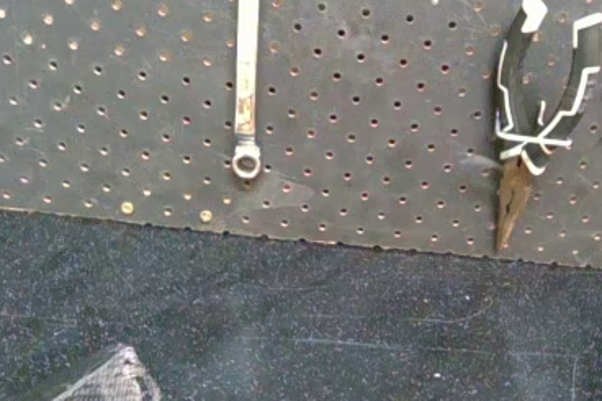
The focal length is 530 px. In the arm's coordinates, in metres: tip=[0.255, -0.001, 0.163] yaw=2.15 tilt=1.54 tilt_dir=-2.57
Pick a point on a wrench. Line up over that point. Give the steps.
Wrench: at (247, 30)
Spot straight below the gripper: below the image
Gap right in the image ≈ -0.095 m
Gap up in the image ≈ 0.244 m
Image right, in the arm's axes = (cos(yaw), sin(yaw)) = (cos(2.15), sin(2.15)) = (-0.547, 0.837)
Image up, in the arm's axes = (-sin(yaw), cos(yaw)) = (-0.837, -0.547)
Move = gap right × image right + gap up × image up = -0.095 × (-0.547, 0.837) + 0.244 × (-0.837, -0.547) = (-0.152, -0.213) m
Goal = tip + move = (0.255, -0.001) + (-0.152, -0.213) = (0.103, -0.214) m
Length of the move = √((-0.152)² + (-0.213)²) = 0.262 m
Lined up already (within 0.02 m)? 0.262 ≥ 0.02, so no
